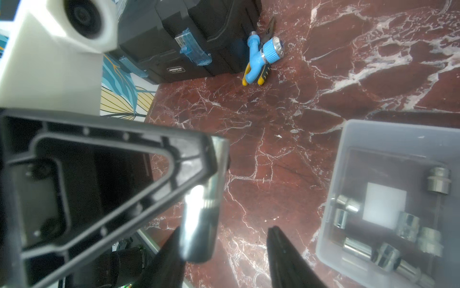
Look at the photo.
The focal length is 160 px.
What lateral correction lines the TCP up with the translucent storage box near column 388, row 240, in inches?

right: 7.5 in

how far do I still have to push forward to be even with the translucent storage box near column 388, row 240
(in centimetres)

approximately 6.0 cm

